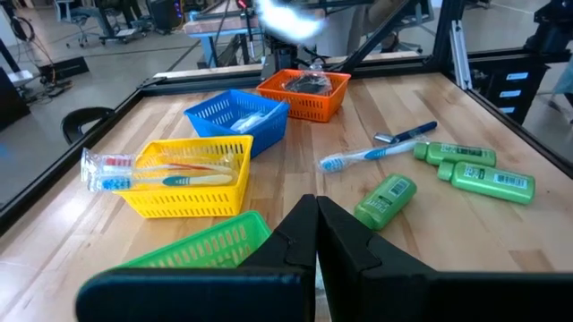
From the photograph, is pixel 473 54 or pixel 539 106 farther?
pixel 539 106

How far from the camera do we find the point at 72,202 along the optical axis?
41.6 centimetres

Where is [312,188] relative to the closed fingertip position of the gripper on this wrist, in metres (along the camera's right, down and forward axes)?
(0.022, 0.015, 0.286)

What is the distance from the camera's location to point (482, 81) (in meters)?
0.696

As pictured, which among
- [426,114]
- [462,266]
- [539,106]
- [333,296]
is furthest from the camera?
[539,106]

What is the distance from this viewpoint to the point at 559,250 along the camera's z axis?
0.932ft

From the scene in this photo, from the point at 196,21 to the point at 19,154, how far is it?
1933 mm

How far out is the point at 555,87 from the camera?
7.572ft

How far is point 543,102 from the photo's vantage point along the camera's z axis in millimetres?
2321

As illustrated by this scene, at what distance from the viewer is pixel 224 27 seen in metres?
1.671

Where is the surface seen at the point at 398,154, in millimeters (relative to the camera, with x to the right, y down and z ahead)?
(167, -14, 437)

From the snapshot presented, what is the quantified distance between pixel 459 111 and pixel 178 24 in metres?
5.136

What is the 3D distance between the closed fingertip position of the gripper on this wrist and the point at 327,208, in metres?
0.019

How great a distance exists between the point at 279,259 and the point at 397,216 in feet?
1.017

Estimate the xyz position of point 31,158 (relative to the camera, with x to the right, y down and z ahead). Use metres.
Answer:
(-2.018, -0.038, 2.255)

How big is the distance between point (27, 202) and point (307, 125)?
0.448 m

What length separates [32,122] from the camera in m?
2.841

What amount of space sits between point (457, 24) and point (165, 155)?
647 millimetres

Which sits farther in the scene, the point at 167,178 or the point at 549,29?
the point at 549,29

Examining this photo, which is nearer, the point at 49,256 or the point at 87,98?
the point at 49,256

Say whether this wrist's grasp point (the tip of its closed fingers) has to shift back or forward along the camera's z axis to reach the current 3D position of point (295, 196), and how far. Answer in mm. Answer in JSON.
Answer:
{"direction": "forward", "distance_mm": 275}

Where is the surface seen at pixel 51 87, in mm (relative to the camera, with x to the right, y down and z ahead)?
(-2871, -926, 3473)

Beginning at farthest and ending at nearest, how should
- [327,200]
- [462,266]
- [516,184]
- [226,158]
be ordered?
1. [226,158]
2. [516,184]
3. [462,266]
4. [327,200]

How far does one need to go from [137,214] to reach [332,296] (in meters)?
0.372

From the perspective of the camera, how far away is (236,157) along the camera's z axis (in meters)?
0.417

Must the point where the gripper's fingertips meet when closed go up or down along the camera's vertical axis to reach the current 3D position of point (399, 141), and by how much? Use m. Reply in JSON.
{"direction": "up", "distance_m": 0.053}

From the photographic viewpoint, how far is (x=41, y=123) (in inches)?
109.38
